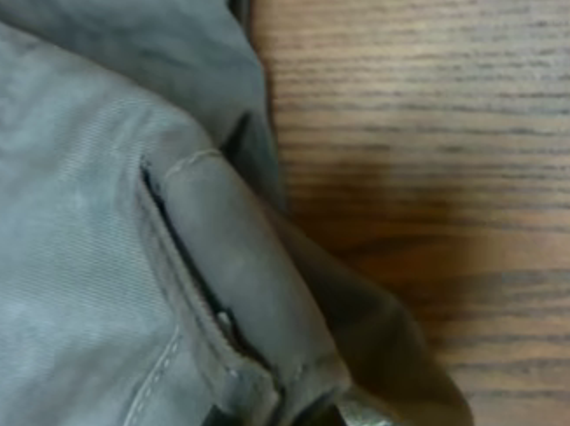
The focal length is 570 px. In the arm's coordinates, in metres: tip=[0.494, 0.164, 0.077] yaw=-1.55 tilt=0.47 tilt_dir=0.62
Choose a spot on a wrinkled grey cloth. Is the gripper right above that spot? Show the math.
Wrinkled grey cloth: pixel (23, 278)
Going straight down, the gripper lands at: (343, 295)
Gap right in the picture: about -0.097 m
Gap up in the picture: about 0.002 m
Picture right, in the arm's axes = (cos(yaw), sin(yaw)) = (cos(-1.55), sin(-1.55)) = (0.021, -1.000)
Picture up, in the arm's axes = (-sin(yaw), cos(yaw)) = (1.000, 0.021)
Move = gap right * picture right + gap up * picture up = -0.097 * (0.021, -1.000) + 0.002 * (1.000, 0.021) = (0.000, 0.097) m
Target = tip + move = (0.494, 0.164) + (0.000, 0.097) = (0.494, 0.261) m
Length of the move = sqrt(0.000^2 + 0.097^2) = 0.097 m
Lined up (within 0.02 m)? 0.097 >= 0.02, so no
